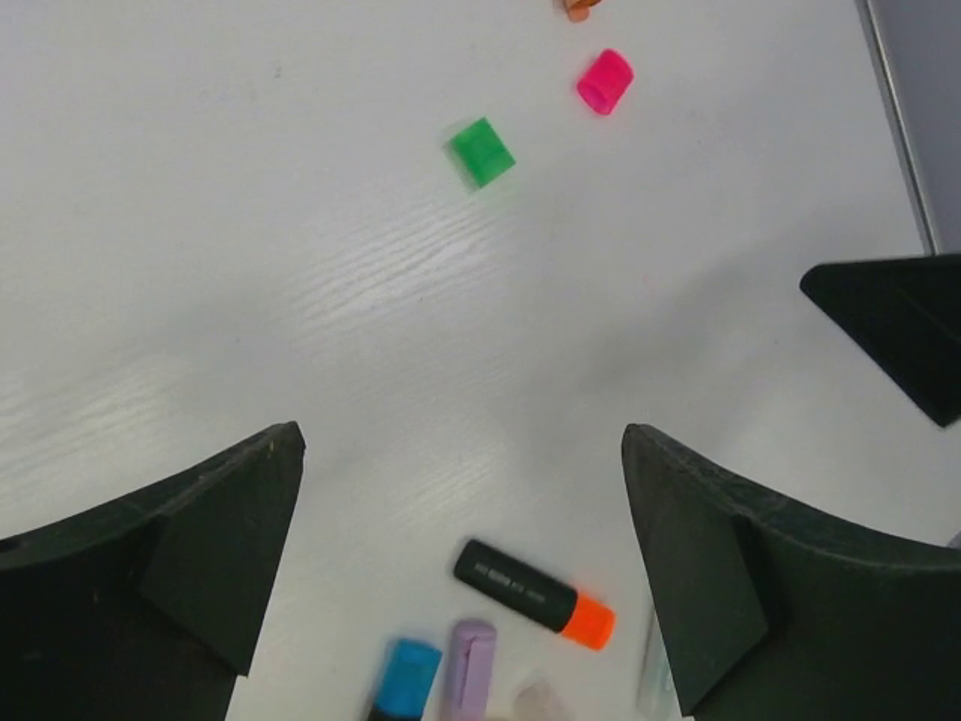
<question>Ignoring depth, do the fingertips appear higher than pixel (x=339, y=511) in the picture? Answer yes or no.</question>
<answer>Yes.</answer>
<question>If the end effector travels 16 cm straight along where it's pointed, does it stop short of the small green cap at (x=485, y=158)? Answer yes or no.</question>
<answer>yes</answer>
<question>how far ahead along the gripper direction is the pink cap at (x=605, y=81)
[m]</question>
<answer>Estimated 0.267 m.</answer>
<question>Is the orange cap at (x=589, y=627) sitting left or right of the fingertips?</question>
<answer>Right, no doubt.</answer>
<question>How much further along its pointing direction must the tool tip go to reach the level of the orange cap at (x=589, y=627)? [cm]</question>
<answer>1.6 cm in the pointing direction.</answer>
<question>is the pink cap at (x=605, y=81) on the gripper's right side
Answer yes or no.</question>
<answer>yes</answer>
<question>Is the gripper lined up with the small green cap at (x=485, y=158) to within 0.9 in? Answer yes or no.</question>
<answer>no</answer>
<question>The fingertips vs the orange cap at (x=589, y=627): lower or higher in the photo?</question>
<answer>In the photo, the fingertips appear higher than the orange cap at (x=589, y=627).</answer>
